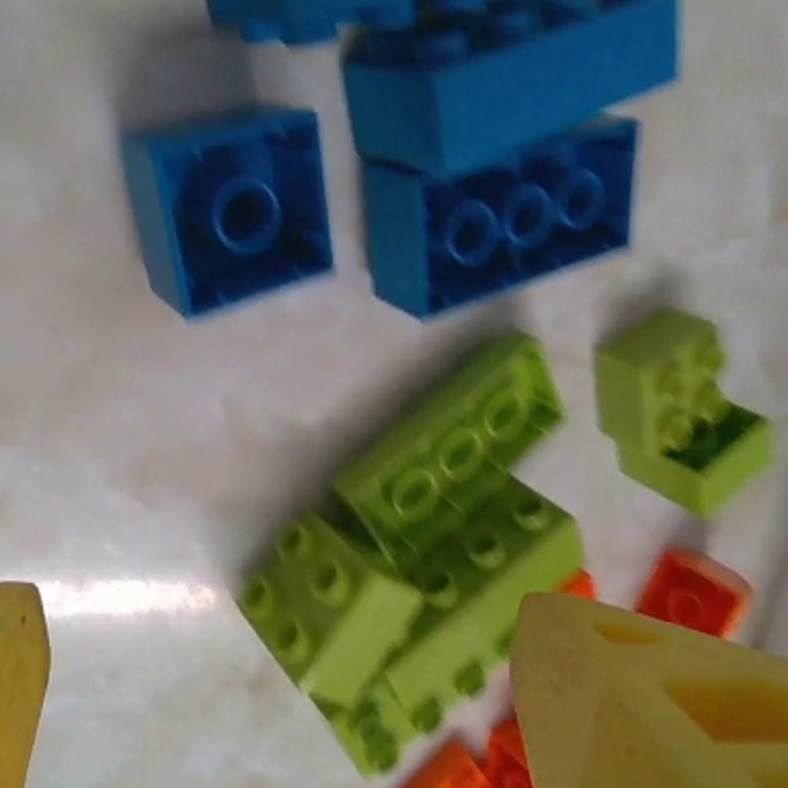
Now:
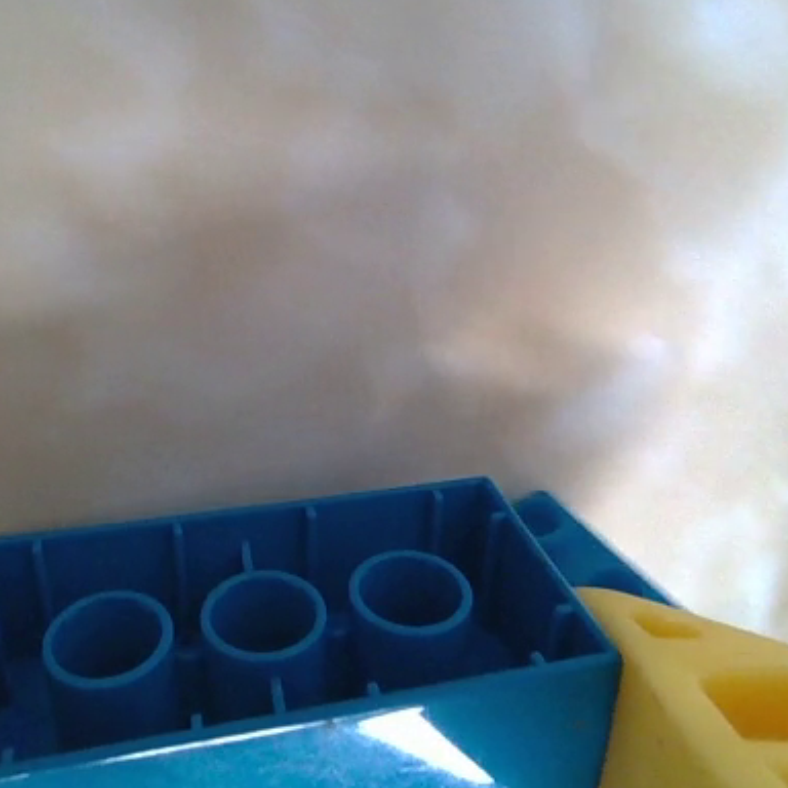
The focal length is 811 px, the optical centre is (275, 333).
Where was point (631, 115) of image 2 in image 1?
out of view
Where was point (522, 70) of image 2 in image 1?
out of view
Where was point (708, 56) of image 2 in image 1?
out of view
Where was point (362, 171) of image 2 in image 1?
out of view
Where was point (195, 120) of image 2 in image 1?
out of view
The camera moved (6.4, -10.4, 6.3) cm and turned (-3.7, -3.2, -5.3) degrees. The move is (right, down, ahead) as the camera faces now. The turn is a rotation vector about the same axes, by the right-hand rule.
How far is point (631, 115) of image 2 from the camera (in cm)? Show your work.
In image 1: out of view, so can't triangulate
Estimated depth ≈ 10.5 cm
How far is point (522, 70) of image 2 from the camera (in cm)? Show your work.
In image 1: out of view, so can't triangulate
Estimated depth ≈ 9.5 cm
